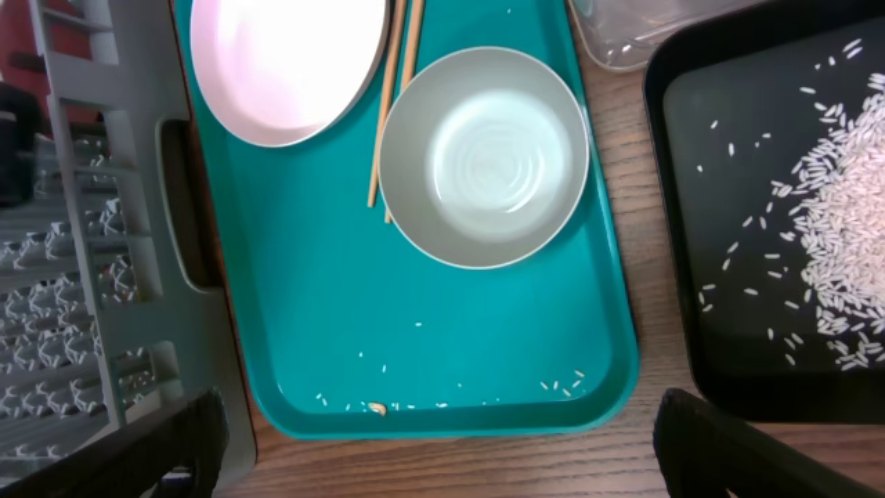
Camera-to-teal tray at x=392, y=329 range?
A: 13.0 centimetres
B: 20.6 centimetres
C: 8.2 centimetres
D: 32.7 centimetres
D
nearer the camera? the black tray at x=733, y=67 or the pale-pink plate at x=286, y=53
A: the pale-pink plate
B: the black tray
B
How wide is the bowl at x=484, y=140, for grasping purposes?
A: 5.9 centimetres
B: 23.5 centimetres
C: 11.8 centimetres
C
